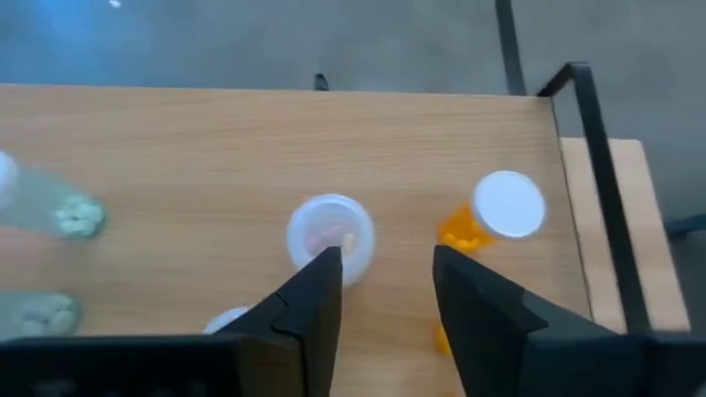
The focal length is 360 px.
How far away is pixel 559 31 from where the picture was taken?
143.7 cm

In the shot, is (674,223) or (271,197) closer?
(271,197)

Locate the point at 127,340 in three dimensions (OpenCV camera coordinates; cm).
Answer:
(-2.4, 1.4, 3.6)

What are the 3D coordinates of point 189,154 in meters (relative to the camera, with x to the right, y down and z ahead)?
(-0.094, -0.025, 0.195)

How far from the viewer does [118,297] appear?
17.3 centimetres

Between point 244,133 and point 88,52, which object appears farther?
point 88,52

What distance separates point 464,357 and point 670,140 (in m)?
1.68

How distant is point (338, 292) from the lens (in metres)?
0.09

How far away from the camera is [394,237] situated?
7.45 inches

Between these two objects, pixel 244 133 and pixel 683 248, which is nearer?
pixel 244 133

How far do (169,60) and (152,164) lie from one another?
1.39 m

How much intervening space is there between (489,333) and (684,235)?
1.52 m

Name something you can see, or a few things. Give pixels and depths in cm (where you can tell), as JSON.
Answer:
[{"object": "clear bottle", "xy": [329, 229]}, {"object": "orange bottle", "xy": [502, 210], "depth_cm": 13.1}]

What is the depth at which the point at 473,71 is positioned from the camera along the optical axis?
136.8 centimetres

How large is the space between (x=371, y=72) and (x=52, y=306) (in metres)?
1.31

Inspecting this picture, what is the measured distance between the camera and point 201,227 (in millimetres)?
185

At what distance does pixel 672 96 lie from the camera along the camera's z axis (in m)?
1.37

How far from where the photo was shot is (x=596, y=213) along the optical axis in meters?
0.35
